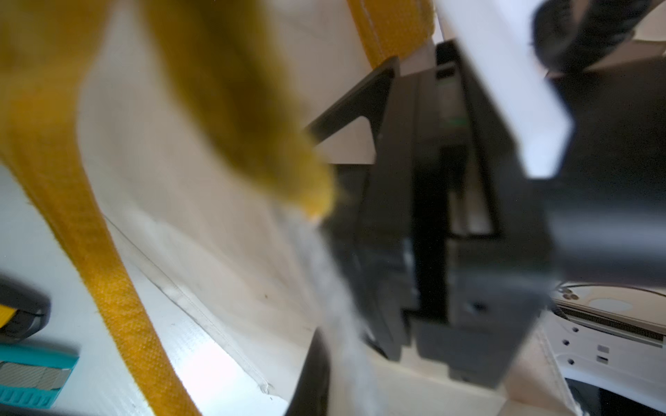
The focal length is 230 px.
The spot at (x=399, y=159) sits sixty-seven millimetres from the camera.
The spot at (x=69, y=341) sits one hundred seventy-nine millimetres from the camera.
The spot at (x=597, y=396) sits two hundred forty-six millimetres from the camera.
